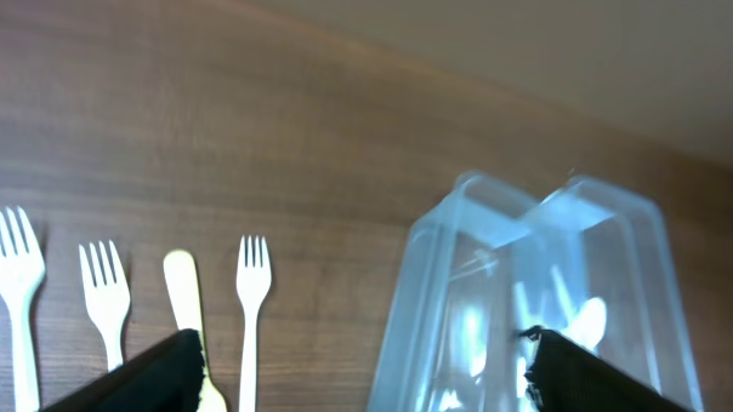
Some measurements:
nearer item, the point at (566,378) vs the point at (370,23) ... the point at (566,378)
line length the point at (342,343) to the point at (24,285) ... 237 mm
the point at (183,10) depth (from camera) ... 401 mm
